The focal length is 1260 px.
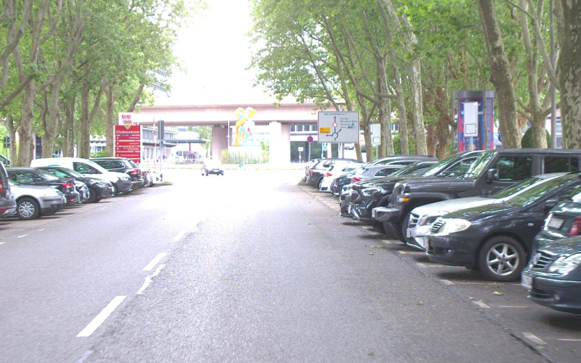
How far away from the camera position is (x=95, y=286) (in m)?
15.4

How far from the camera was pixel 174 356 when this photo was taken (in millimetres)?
9951

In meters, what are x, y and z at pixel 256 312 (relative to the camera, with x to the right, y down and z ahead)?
(-0.35, 1.32, 12.77)

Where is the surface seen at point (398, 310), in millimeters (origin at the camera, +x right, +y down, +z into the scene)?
(1152, 1367, 13417)

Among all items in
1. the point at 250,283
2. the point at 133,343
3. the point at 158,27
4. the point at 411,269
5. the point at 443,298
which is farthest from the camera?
the point at 158,27

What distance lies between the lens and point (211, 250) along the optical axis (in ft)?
70.2

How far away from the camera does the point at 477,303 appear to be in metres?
14.1

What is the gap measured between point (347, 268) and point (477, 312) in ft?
17.3

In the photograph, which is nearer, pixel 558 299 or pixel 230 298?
pixel 558 299

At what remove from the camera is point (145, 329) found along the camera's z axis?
37.8 feet

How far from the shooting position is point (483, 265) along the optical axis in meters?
16.2

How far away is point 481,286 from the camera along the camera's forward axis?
1609cm

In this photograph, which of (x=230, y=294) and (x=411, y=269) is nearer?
(x=230, y=294)

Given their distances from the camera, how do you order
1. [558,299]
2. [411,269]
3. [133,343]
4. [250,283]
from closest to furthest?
[133,343] < [558,299] < [250,283] < [411,269]

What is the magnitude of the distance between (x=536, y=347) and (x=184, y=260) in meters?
9.11

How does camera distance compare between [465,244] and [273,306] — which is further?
[465,244]

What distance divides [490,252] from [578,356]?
19.9ft

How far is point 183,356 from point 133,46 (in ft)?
204

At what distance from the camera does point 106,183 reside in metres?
46.7

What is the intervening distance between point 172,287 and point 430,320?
384 centimetres

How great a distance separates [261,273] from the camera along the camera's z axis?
17.3 meters

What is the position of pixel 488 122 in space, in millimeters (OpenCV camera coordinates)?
(7181, -2145, 45883)

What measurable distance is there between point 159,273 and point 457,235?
13.1 ft
